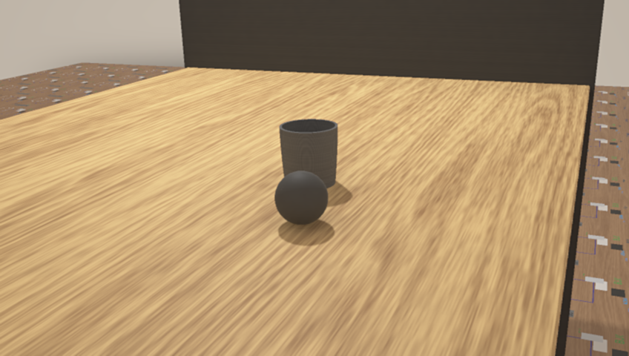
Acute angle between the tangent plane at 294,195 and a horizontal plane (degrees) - 65 degrees
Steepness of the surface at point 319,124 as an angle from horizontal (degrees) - 89 degrees
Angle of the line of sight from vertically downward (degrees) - 71 degrees
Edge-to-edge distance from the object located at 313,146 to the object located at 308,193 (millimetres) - 70 millimetres
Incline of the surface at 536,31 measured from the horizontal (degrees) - 90 degrees
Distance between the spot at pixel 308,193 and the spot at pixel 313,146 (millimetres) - 122 millimetres
